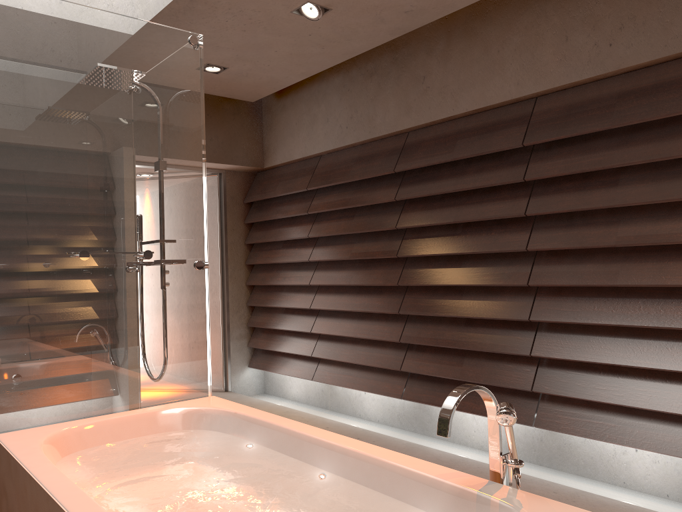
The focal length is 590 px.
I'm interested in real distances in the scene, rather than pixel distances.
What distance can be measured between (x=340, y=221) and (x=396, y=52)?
1.27 meters

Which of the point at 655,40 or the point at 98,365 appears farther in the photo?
the point at 655,40

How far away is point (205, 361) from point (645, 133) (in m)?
2.32

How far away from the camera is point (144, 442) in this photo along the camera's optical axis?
232cm

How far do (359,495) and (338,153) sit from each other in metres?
3.28

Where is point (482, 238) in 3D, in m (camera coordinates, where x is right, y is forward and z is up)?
(0.83, 3.46, 0.10)

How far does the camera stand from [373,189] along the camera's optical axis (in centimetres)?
419

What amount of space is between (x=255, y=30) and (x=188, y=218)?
55.8 inches

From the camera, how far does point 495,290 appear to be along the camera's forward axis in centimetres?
344

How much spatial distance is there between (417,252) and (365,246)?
55 cm

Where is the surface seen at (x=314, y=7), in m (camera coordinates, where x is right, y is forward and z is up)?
(-0.15, 3.28, 1.38)

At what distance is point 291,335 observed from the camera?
198 inches

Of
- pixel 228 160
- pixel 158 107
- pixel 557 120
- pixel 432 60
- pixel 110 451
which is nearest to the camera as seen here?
pixel 110 451

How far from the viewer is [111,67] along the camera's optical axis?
252cm

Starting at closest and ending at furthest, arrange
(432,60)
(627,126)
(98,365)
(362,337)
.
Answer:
(98,365) → (627,126) → (432,60) → (362,337)

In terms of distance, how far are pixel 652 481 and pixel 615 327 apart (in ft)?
2.49

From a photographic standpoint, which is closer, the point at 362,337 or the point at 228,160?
the point at 362,337

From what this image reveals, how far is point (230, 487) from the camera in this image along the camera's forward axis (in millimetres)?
1807

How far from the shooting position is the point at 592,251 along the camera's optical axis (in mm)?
2998

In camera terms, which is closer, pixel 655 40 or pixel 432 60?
pixel 655 40

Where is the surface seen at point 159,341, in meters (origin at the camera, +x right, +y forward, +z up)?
(-0.80, 2.61, -0.38)

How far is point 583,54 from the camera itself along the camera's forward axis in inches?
119

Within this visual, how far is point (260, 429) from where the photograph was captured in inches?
89.3
